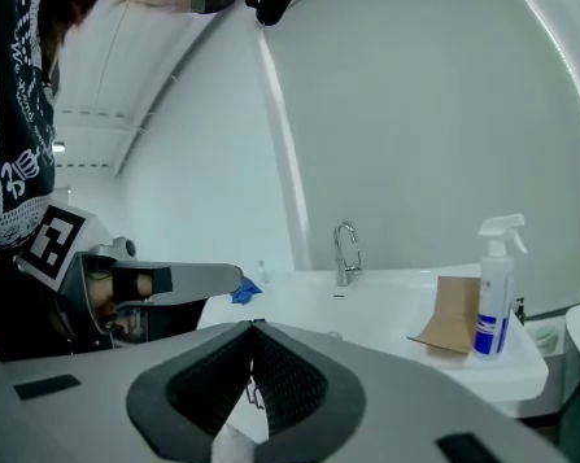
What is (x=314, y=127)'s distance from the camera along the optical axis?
3.293ft

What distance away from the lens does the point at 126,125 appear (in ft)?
6.471

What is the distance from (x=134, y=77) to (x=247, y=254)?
2.382 meters

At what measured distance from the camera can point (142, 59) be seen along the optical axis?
1220 millimetres

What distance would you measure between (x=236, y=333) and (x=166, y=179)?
2.016 m

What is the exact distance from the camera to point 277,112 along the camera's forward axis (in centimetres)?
105.9

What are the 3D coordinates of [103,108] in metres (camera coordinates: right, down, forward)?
(-2.359, -1.638, 1.556)

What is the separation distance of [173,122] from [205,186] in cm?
90.5

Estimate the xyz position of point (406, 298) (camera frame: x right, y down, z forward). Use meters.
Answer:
(0.399, 0.225, 0.618)

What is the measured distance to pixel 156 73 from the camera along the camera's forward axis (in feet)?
4.756

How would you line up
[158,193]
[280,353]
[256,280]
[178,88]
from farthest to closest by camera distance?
1. [158,193]
2. [178,88]
3. [256,280]
4. [280,353]

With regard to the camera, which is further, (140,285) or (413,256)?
(413,256)

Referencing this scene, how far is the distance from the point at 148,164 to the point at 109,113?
1.109 meters

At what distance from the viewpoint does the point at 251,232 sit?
1.104 metres

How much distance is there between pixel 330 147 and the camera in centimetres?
97.9

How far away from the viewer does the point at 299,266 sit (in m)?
1.023

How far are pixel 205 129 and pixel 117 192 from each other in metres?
3.239

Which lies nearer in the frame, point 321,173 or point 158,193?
point 321,173

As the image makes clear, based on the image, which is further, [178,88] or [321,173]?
[178,88]

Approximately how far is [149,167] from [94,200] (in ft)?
6.977

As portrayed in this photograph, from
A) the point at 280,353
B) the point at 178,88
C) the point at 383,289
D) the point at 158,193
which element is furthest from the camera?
the point at 158,193

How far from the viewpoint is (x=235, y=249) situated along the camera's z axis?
1.192m

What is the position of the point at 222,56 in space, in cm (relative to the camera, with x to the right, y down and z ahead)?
(-44.2, -130.0, 108.1)
